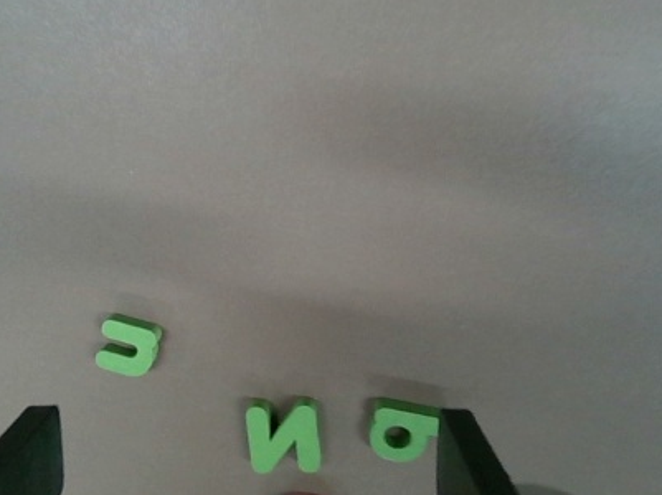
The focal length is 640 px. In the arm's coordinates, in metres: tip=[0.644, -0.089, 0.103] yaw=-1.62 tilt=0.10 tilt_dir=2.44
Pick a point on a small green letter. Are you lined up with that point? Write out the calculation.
Small green letter: pixel (268, 443)
Where the gripper would land: (280, 305)
Error right in the image ≈ -0.007 m
Error up in the image ≈ -0.059 m
Image right, in the arm's axes = (cos(yaw), sin(yaw)) = (cos(-1.62), sin(-1.62)) = (-0.049, -0.999)
Image up, in the arm's axes = (-sin(yaw), cos(yaw)) = (0.999, -0.049)
Move = error right · image right + error up · image up = -0.007 · (-0.049, -0.999) + (-0.059) · (0.999, -0.049) = (-0.059, 0.010) m
New position = tip + move = (0.644, -0.089) + (-0.059, 0.010) = (0.585, -0.079) m
Length of the move = √((-0.059)² + 0.010²) = 0.060 m
Lined up (within 0.02 m)? 0.060 ≥ 0.02, so no
